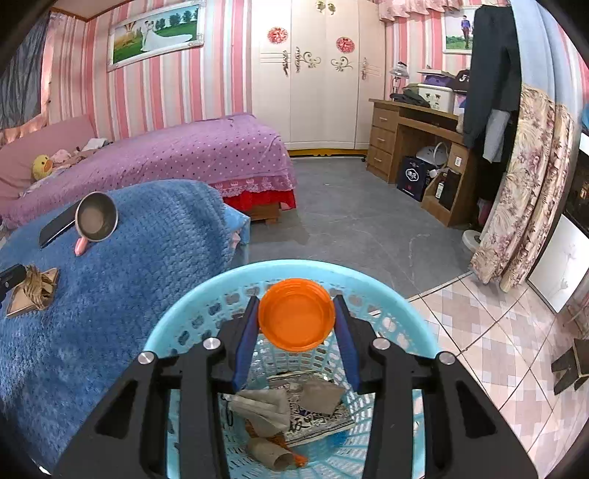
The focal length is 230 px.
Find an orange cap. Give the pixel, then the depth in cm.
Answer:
(296,313), 11.0 cm

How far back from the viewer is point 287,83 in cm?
189.3

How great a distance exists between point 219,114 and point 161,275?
2822 mm

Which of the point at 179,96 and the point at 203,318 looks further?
the point at 179,96

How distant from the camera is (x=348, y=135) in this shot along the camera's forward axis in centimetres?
238.9

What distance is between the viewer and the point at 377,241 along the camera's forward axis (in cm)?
113.2

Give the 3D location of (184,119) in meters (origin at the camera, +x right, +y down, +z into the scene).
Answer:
(-1.381, -1.529, 2.289)

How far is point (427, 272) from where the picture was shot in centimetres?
93.2

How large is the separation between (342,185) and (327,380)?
1.610 metres

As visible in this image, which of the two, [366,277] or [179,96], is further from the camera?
[179,96]

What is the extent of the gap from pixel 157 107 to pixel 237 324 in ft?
10.218

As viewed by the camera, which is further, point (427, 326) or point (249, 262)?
point (249, 262)

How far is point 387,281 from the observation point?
0.898 meters

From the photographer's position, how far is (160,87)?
75.87 inches

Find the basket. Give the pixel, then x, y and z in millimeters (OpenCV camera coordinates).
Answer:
[173, 324], at (-108, 74, 172)

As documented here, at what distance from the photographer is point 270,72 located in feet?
5.849

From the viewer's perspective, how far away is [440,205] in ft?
4.311

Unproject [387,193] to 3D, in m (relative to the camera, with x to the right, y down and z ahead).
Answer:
(0.721, -0.375, 1.650)
